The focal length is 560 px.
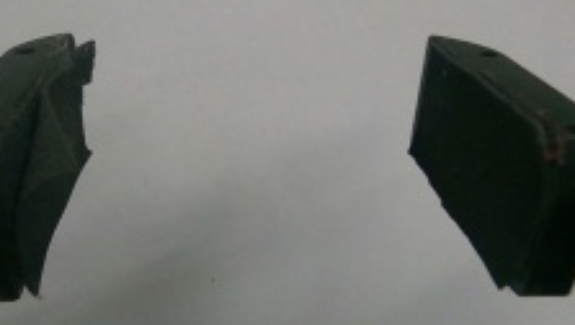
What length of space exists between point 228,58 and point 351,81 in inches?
1.52

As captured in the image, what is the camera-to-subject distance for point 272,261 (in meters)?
0.135

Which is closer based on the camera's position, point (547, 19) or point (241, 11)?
point (241, 11)

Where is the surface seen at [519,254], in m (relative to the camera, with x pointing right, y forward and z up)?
(0.033, 0.087, -0.013)

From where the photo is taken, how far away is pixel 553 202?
80mm

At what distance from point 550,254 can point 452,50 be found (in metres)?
0.037

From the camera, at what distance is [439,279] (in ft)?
0.474

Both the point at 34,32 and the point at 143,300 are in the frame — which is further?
the point at 34,32

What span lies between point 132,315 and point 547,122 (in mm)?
88

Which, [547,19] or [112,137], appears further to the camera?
[547,19]

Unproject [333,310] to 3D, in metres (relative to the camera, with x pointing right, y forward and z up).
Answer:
(0.010, 0.133, -0.034)

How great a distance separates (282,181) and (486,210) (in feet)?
0.208

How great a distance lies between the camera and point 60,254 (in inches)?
4.82

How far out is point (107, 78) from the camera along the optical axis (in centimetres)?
15.1

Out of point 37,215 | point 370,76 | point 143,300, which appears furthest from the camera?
point 370,76

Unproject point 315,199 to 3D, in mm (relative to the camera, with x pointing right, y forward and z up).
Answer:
(7, 148, -9)

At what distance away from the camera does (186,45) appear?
6.49 inches

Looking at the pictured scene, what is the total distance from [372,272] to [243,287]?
3.2 centimetres

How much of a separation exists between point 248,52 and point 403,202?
0.063 metres

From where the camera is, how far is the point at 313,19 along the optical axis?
18.5cm

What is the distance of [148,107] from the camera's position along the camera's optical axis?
0.150 meters

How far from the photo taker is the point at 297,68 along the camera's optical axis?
0.171 metres

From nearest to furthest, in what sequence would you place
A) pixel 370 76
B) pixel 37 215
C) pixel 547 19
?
pixel 37 215 → pixel 370 76 → pixel 547 19
